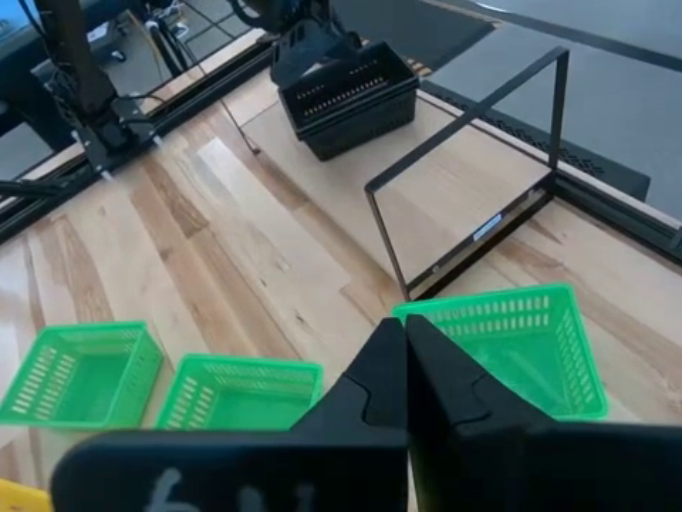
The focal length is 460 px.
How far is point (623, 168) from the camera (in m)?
0.844
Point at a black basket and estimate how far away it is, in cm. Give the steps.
Location: (351, 100)
Edge pixels: (294, 127), (413, 72)
Size in the image = sqrt((413 - 294)^2 + (127 - 72)^2) = 131 px
Actual size ≈ 16.0 cm
Depth = focal length * actual size / size in the image = 460 * 16.0 / 131 = 56.2 cm
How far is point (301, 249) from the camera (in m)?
0.568
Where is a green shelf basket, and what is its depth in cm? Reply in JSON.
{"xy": [235, 393], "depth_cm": 47.0}
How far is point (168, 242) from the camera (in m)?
0.652
